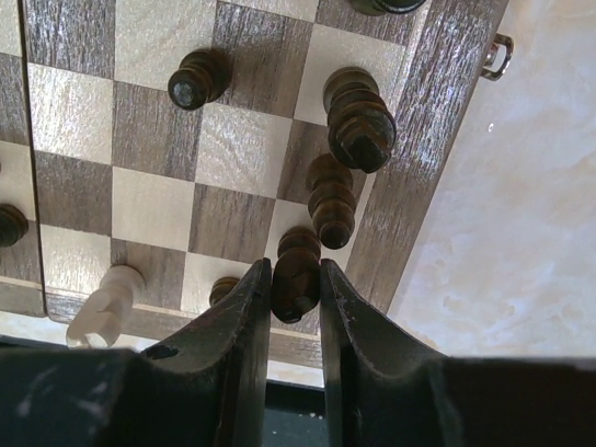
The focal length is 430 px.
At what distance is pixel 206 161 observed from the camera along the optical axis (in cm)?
15.2

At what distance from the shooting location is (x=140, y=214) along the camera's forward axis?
16.3 cm

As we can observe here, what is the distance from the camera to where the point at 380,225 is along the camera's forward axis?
163 millimetres

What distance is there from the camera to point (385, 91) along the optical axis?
138mm

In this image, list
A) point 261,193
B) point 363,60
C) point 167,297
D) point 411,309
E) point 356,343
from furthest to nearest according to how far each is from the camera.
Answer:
1. point 411,309
2. point 167,297
3. point 261,193
4. point 363,60
5. point 356,343

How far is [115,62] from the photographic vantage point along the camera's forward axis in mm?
137

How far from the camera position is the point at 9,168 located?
15.6 cm

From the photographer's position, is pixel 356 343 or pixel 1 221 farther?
pixel 1 221

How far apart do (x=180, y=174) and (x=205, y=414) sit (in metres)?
0.116

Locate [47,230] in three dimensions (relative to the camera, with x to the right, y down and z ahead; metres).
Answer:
(-0.098, 0.003, 0.169)

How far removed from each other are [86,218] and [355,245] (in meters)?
0.104

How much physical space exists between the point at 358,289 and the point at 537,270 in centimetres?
9.0

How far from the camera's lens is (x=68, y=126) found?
0.485 feet

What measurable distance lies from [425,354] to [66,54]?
13.8cm

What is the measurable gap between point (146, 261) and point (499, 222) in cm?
15.1

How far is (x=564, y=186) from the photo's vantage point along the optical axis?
0.584ft

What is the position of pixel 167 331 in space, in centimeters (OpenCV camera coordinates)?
(-5.8, 4.8, 19.2)

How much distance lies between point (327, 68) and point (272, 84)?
1.8 centimetres

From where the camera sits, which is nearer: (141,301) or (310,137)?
(310,137)

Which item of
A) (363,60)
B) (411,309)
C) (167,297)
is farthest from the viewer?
(411,309)

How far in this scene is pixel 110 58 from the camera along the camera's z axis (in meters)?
0.136

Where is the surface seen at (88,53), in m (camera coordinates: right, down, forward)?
(-0.067, -0.054, 0.135)

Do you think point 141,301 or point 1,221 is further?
point 141,301
